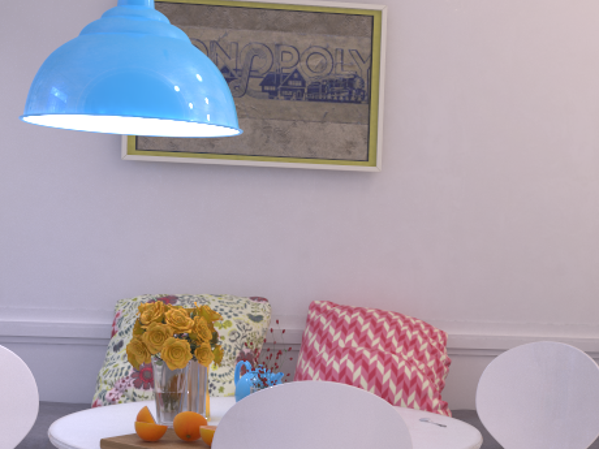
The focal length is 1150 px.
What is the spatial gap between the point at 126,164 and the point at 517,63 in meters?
1.56

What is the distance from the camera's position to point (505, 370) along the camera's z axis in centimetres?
359

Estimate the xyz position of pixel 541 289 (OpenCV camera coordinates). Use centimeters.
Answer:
(96, 26, 453)

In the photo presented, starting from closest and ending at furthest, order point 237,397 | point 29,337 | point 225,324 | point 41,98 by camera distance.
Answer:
point 41,98 → point 237,397 → point 225,324 → point 29,337

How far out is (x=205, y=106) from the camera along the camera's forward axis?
2.95m

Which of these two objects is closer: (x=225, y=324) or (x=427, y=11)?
(x=225, y=324)

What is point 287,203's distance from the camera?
14.8 feet

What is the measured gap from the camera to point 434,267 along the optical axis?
4.52 metres

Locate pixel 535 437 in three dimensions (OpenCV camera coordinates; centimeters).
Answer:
(74, 67, 353)

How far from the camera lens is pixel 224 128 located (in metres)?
3.28

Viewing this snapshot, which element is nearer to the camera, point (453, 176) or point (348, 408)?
point (348, 408)

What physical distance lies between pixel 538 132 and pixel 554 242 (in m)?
0.44

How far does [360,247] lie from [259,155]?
20.5 inches

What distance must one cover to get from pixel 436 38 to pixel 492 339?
1194 mm

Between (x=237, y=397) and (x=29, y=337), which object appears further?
(x=29, y=337)

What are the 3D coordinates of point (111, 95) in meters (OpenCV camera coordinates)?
(-0.44, -0.30, 2.87)

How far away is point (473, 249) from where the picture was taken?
4525 millimetres

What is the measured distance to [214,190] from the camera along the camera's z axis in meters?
4.51

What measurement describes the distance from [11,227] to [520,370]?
204 centimetres

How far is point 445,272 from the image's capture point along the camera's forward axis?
452cm

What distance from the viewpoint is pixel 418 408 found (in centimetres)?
401

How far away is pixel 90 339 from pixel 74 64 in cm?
179

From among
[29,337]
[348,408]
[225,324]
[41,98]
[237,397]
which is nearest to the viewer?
[348,408]
